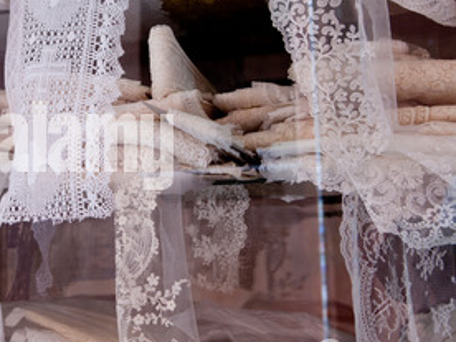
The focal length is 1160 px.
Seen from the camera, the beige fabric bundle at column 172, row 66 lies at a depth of 1.3 metres.
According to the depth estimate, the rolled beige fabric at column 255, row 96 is 1.3 metres from the camera.
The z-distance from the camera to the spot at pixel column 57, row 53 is 1.2 metres.
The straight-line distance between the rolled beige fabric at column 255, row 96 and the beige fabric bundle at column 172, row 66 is 0.1 metres.
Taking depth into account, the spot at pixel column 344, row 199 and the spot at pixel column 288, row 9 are 0.2 metres apart.
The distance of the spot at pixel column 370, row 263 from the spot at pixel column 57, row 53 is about 0.4 metres.
